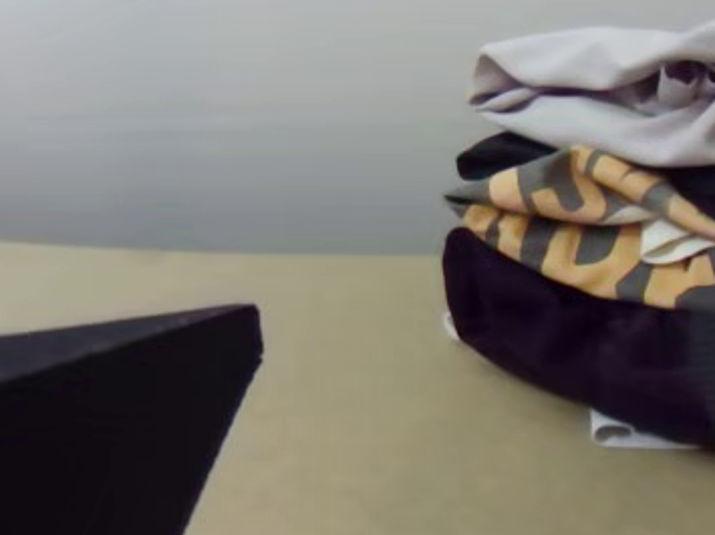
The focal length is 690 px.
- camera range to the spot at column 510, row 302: 14 inches
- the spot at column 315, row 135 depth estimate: 28 inches
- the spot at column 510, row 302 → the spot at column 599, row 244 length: 2 inches
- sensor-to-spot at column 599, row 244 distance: 13 inches
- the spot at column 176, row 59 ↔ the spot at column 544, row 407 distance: 22 inches
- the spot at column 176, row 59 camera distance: 28 inches
